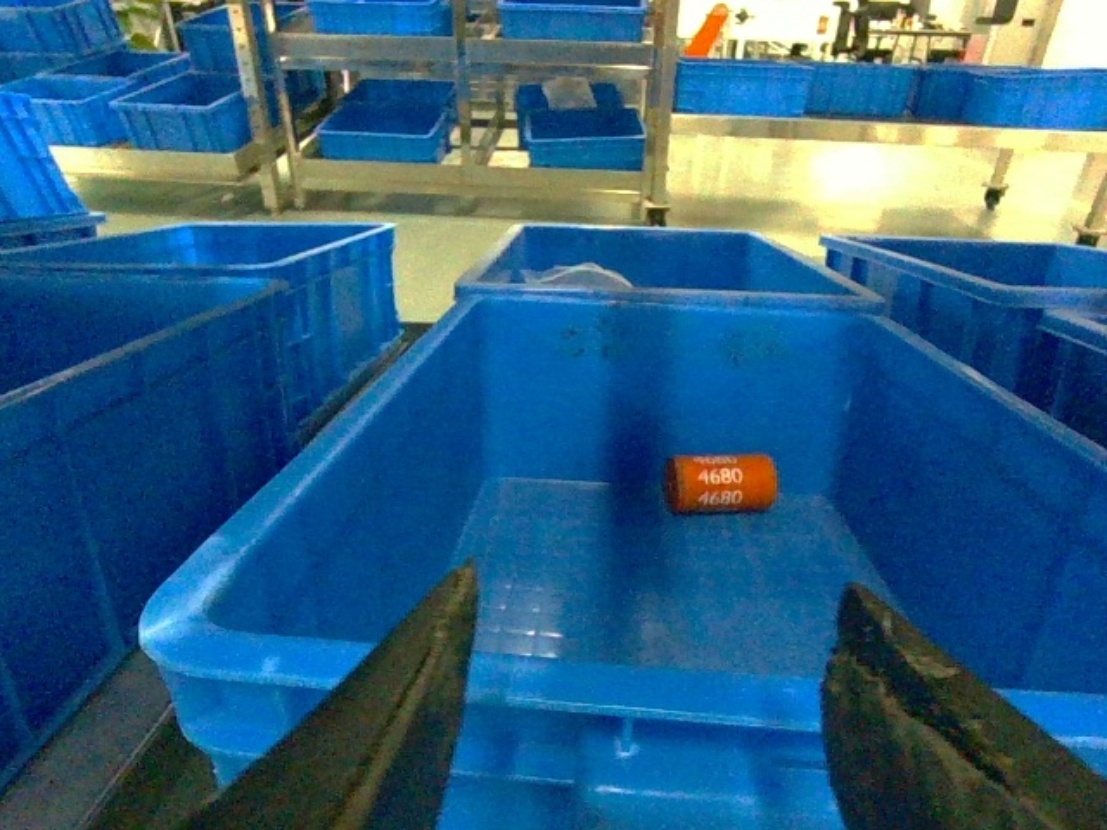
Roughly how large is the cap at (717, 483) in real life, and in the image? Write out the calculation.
Actual size: about 8.5 cm
Endpoints: (666, 484), (777, 482)
Size in pixels = sqrt((777 - 666)^2 + (484 - 482)^2) = 111 px
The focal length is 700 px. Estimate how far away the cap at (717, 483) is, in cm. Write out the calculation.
Distance from the camera = focal length * actual size / size in pixels = 700 * 8.5 / 111 = 53.6 cm
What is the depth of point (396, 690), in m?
0.074
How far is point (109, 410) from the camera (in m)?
0.365
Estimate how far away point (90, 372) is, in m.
0.349
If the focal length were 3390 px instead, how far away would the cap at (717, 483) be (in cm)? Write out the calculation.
Distance from the camera = focal length * actual size / size in pixels = 3390 * 8.5 / 111 = 259.6 cm
